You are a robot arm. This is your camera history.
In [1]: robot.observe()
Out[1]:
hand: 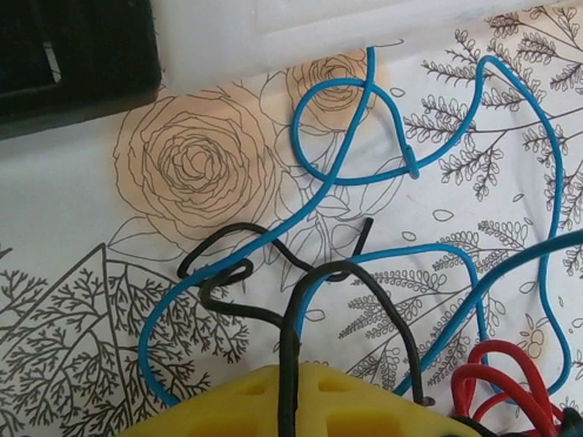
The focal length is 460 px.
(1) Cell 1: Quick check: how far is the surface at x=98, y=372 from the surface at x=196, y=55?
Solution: around 2.6 in
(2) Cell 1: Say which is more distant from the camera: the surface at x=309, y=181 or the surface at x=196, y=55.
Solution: the surface at x=309, y=181
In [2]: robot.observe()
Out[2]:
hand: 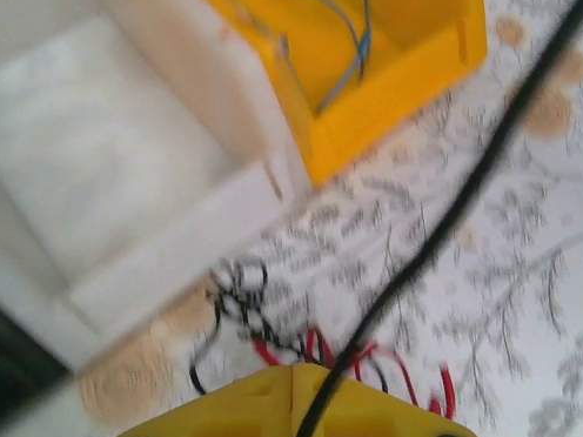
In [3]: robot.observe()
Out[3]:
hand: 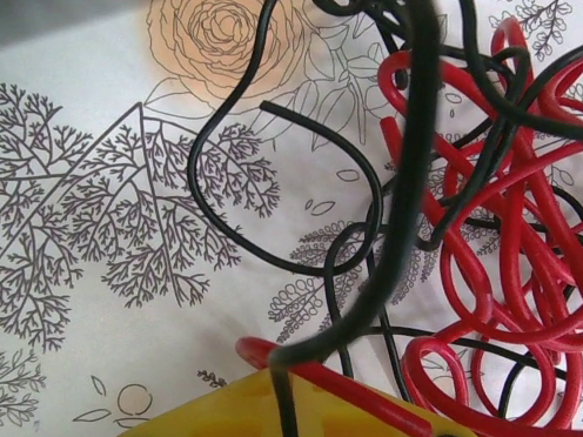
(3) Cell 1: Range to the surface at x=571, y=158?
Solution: around 6.0 in
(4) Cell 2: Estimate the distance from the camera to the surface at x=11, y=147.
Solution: around 9.0 in
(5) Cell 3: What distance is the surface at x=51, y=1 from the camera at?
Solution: around 4.1 in
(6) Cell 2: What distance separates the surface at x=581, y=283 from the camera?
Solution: around 9.0 in
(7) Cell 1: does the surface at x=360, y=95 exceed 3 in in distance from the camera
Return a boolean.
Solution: true
